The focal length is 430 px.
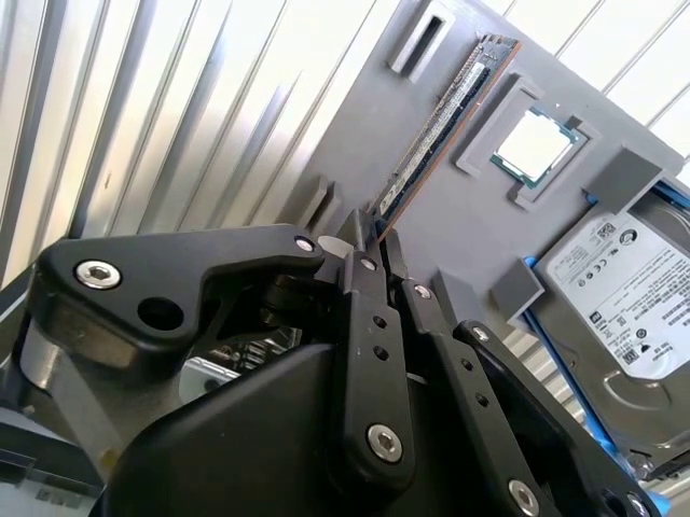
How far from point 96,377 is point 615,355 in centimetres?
24.0

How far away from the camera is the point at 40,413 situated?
7.5 centimetres

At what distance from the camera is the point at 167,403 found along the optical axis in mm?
67

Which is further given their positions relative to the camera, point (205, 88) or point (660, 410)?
point (205, 88)

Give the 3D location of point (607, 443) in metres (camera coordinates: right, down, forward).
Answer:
(0.130, 0.092, 0.209)

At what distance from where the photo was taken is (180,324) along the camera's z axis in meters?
0.069

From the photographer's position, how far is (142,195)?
0.279 metres

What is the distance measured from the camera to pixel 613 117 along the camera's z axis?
0.250 meters

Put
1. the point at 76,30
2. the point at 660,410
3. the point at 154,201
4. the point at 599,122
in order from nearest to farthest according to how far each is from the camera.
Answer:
1. the point at 660,410
2. the point at 76,30
3. the point at 599,122
4. the point at 154,201

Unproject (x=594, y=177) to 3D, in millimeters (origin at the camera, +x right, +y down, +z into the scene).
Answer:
(159, -51, 268)

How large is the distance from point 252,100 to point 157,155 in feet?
0.232

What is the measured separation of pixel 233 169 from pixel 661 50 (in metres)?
0.257

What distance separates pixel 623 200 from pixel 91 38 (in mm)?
311

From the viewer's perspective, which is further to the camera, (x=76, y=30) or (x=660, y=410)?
(x=76, y=30)

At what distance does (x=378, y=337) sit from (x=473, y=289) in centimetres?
24.2

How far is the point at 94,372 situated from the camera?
65 mm

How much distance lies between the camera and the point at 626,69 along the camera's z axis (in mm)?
242

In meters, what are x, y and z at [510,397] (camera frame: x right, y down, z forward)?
(0.040, 0.034, 0.103)

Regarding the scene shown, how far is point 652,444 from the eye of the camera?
7.52 inches

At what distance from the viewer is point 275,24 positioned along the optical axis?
22.7 cm

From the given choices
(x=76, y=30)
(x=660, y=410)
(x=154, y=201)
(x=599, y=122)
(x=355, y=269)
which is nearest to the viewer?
(x=355, y=269)

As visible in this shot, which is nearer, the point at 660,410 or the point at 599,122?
the point at 660,410

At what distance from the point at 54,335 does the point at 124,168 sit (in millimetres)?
236
